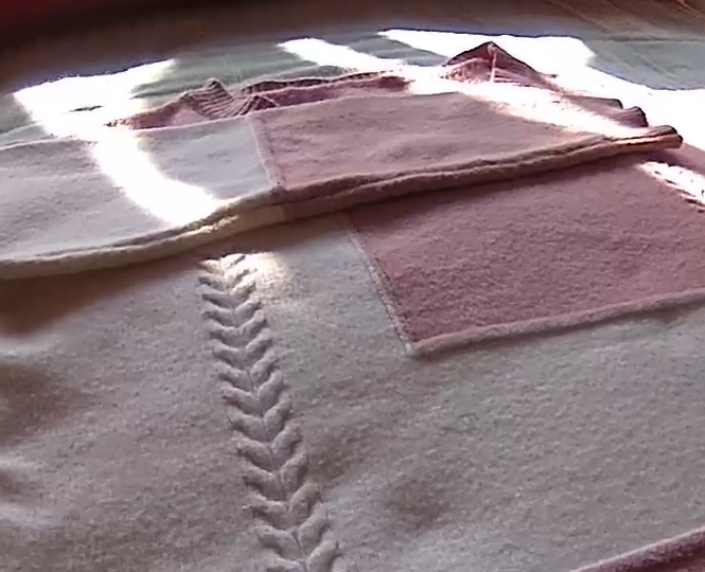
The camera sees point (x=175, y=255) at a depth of 305 millimeters.
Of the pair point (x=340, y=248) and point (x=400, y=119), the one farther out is point (x=400, y=119).
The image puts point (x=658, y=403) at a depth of 239 millimeters.
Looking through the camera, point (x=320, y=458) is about 222 millimeters away.
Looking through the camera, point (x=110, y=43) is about 611 millimeters away.
